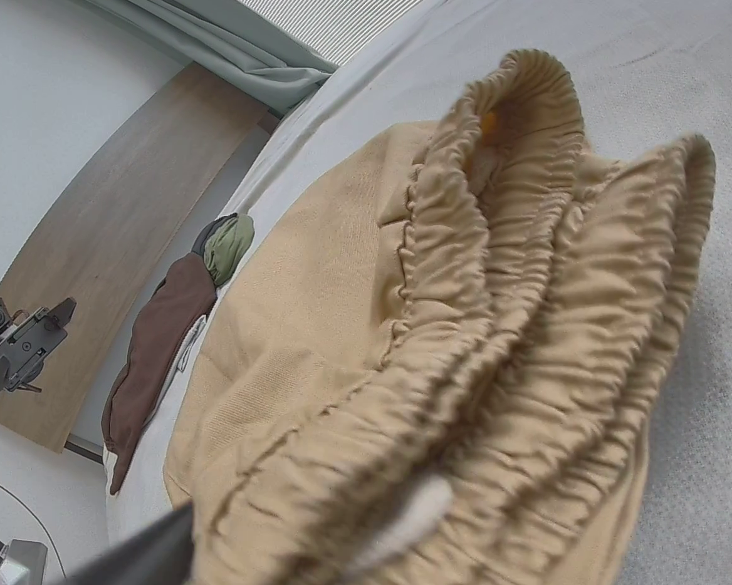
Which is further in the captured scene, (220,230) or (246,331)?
(220,230)

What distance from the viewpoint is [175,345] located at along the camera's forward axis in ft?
1.352

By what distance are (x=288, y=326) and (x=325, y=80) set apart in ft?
4.114

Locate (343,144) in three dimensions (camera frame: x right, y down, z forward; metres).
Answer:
(-0.023, -0.176, 0.374)

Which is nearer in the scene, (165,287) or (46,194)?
(165,287)

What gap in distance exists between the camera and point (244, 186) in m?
0.884

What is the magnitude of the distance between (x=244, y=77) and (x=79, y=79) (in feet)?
2.081

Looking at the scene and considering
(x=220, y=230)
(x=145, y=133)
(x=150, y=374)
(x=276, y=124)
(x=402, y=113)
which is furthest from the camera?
(x=276, y=124)

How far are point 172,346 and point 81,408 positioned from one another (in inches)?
24.08

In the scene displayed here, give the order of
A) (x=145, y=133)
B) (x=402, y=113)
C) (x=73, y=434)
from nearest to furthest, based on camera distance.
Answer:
1. (x=402, y=113)
2. (x=73, y=434)
3. (x=145, y=133)

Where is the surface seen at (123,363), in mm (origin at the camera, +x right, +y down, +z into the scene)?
(-714, 196, 781)

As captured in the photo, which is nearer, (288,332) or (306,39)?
(288,332)

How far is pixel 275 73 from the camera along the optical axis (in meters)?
1.064

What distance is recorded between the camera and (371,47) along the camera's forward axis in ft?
2.704

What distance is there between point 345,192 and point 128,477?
0.483 meters

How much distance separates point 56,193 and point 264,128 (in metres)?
0.833

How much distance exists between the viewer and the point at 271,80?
3.549ft

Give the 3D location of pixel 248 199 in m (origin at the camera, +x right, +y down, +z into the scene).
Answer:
(-0.231, -0.191, 0.619)

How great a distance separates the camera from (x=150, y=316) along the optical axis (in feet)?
1.602

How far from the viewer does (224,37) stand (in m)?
0.971

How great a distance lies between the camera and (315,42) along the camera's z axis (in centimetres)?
106.1

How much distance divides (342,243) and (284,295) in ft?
0.128

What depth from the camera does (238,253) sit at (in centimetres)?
45.6
